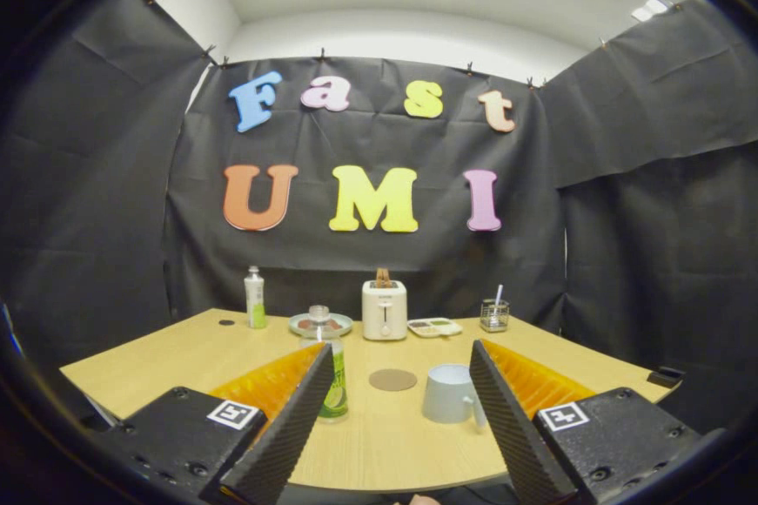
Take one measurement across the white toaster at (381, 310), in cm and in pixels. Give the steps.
Physical size: about 12.4 cm
Edge pixels: (362, 310), (406, 310)
Apparent size = 406 - 362 = 44 px
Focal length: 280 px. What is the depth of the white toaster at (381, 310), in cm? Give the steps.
Distance from the camera = focal length * physical size / apparent size = 280 * 12.4 / 44 = 78.9 cm
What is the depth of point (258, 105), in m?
1.008
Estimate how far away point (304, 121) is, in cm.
105.4
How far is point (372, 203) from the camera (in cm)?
107.4
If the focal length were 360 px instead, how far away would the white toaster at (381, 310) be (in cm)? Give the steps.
Distance from the camera = focal length * physical size / apparent size = 360 * 12.4 / 44 = 101.5 cm
